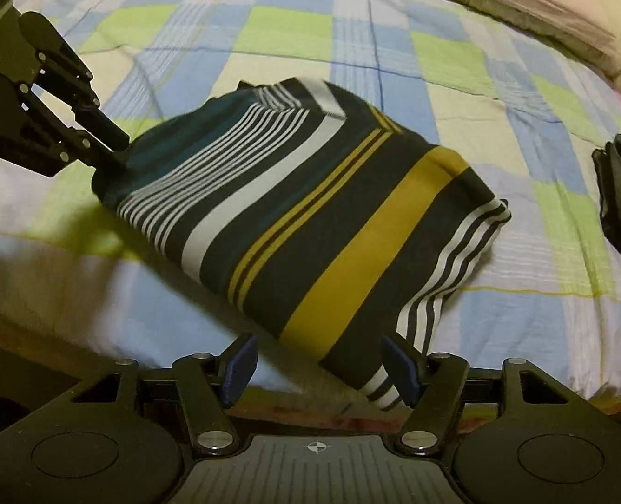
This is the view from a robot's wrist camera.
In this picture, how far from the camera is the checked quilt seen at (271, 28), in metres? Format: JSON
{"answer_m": 0.387}
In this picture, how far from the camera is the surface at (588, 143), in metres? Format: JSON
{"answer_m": 0.412}
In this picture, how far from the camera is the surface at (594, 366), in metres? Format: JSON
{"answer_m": 0.246}
